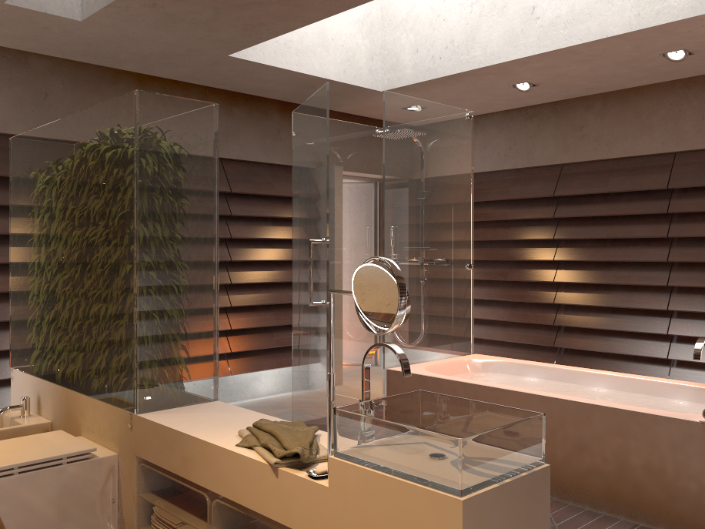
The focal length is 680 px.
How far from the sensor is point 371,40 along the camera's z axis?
5.36 metres

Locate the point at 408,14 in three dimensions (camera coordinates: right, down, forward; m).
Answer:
(0.43, -1.93, 5.23)

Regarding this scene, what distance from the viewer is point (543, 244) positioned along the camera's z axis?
6165 millimetres

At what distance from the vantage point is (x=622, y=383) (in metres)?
3.92

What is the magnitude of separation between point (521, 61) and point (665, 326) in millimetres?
2394

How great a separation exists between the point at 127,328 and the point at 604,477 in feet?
7.30

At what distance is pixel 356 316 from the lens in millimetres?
5243

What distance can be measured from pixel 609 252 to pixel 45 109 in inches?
176

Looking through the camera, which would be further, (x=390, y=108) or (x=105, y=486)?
(x=390, y=108)

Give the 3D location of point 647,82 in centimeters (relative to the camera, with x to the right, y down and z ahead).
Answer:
(223, -138, 513)

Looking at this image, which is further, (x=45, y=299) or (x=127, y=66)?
(x=127, y=66)

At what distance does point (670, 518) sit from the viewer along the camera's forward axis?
9.68ft

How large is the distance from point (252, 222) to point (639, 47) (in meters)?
3.27

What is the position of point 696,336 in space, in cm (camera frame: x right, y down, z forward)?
(260, 55, 516)

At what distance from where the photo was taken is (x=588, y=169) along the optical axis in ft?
19.3

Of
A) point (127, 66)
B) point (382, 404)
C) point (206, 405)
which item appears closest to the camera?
point (382, 404)

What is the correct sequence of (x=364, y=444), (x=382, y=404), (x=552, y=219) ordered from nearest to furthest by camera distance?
(x=364, y=444)
(x=382, y=404)
(x=552, y=219)

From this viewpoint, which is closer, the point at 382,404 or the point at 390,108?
the point at 382,404

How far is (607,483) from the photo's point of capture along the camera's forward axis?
3.16 m

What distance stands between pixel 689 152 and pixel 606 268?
3.65 feet

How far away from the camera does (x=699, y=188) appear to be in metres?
5.21

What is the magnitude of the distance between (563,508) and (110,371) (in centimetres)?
215

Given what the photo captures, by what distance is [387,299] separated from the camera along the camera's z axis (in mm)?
1582
